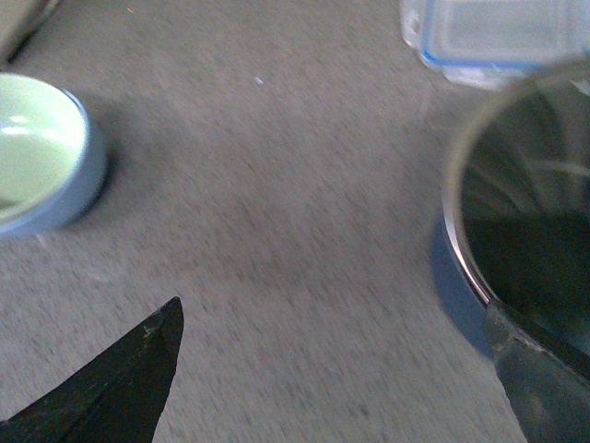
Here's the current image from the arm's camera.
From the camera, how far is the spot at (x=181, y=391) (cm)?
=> 26 centimeters
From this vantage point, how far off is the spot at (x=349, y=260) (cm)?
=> 27 centimeters
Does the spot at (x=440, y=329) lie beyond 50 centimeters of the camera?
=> no
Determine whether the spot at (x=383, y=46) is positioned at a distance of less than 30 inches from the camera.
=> yes
